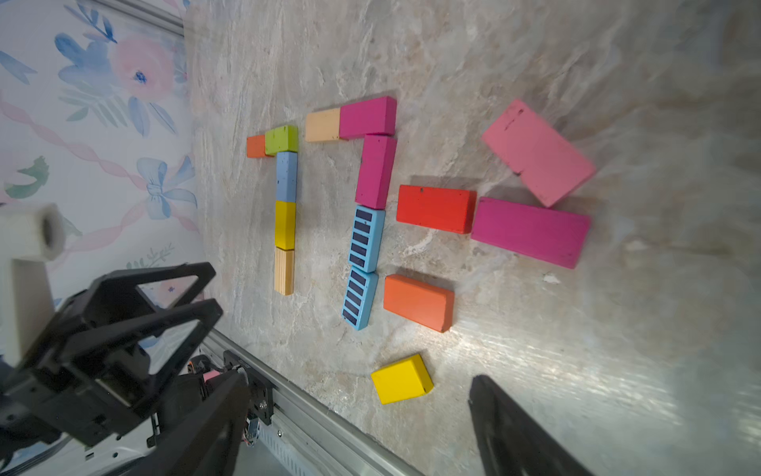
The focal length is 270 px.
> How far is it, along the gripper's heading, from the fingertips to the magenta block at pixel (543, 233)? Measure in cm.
8 centimeters forward.
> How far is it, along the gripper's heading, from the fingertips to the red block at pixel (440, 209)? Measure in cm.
13 centimeters forward.
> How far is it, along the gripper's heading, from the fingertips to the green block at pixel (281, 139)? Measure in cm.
31 centimeters forward.
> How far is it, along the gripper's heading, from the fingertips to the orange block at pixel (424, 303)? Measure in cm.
11 centimeters forward.
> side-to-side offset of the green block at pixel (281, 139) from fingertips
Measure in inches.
Probably 4 inches left.
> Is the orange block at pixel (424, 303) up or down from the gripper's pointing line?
It's down.
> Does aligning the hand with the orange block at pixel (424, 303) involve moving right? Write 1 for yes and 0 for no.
1
